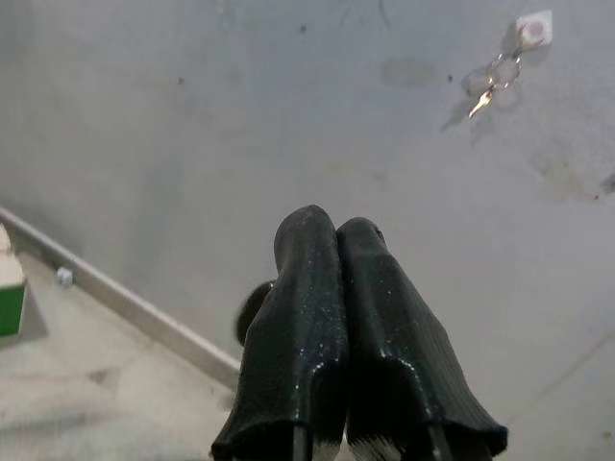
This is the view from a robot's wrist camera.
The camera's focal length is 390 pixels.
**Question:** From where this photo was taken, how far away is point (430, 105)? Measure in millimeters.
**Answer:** 607 mm

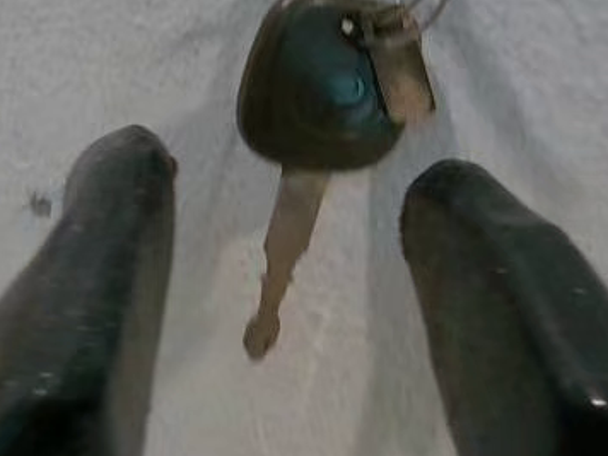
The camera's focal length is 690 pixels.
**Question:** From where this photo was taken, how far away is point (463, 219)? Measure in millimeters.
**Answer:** 102 mm

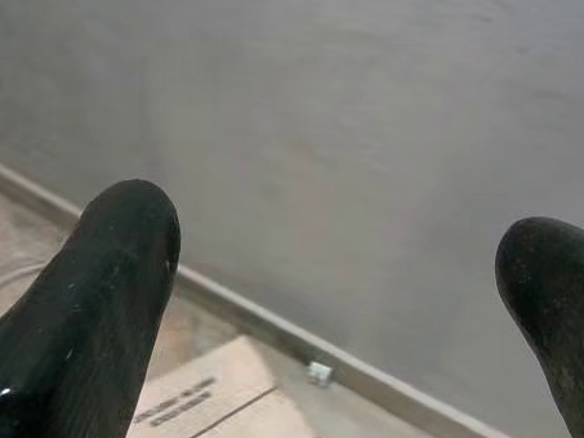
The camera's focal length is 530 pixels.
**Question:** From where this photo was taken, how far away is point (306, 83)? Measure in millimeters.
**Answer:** 578 mm

